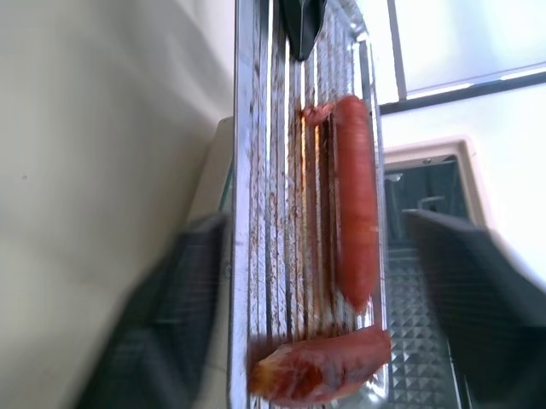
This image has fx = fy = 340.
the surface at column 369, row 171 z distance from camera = 0.170 metres
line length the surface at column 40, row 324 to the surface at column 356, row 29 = 0.251 metres
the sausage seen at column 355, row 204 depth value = 0.165 metres
